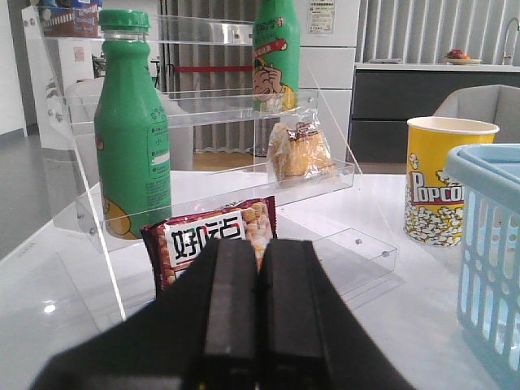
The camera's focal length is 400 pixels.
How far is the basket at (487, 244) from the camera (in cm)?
37.8
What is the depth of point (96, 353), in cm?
6.5
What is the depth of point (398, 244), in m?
0.604
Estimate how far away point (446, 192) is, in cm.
56.4
